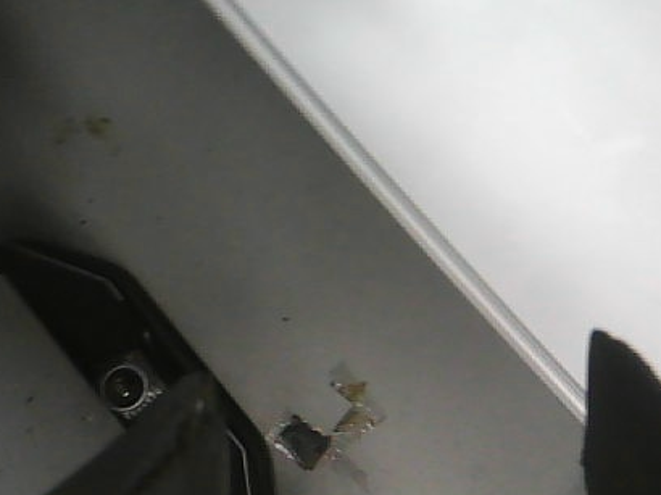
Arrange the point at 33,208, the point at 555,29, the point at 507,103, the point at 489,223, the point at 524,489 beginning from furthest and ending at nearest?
the point at 33,208
the point at 524,489
the point at 489,223
the point at 507,103
the point at 555,29

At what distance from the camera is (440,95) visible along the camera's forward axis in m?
0.391

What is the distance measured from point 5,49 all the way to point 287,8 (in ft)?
2.688

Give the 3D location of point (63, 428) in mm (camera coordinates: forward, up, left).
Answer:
(763, -164, 242)

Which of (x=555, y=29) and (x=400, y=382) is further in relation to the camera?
(x=400, y=382)

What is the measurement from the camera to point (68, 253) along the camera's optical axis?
3.427 feet

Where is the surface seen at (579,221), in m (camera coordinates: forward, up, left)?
(0.372, 0.012, -0.119)

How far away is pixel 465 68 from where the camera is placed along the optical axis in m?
0.374

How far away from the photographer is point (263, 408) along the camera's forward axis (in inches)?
40.31

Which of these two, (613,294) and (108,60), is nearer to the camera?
(613,294)

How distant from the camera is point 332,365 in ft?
3.372

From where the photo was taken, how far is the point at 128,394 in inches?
34.09

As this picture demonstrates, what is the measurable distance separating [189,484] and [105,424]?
0.774m

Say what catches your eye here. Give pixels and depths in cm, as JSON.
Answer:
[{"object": "lens", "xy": [128, 386], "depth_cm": 87.0}]

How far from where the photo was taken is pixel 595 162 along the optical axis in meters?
0.351

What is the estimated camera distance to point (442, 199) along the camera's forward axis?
423 mm

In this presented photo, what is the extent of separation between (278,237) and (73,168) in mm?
289

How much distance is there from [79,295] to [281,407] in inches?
10.97
